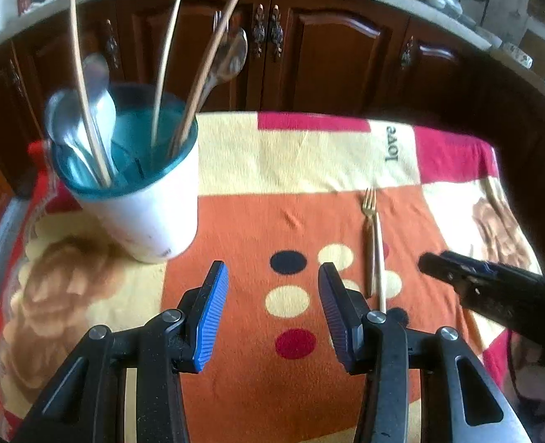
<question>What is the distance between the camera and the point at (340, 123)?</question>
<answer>32.4 cm</answer>
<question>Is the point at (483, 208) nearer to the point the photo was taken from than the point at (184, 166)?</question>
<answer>nope</answer>
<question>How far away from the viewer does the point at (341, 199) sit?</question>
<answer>30.9 cm</answer>
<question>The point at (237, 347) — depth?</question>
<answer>19.7 cm</answer>
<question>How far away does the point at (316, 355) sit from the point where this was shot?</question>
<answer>19.8 cm</answer>
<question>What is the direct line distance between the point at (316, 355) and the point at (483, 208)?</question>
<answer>38.3 cm</answer>
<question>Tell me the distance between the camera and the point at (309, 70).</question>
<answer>61.6 cm</answer>
